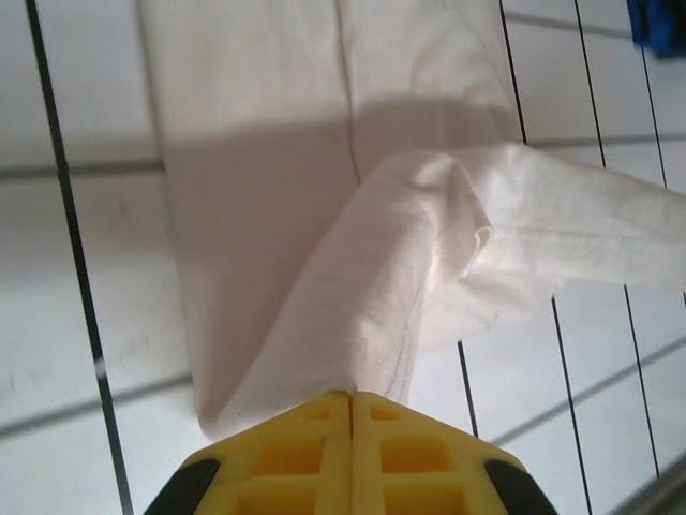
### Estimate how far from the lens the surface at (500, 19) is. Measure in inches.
12.5

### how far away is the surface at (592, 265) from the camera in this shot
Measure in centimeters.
24.2

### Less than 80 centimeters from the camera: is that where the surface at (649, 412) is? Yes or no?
Yes.

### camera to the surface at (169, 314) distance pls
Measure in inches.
7.6

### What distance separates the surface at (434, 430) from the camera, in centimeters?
7.3

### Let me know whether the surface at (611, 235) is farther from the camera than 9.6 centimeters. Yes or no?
Yes.

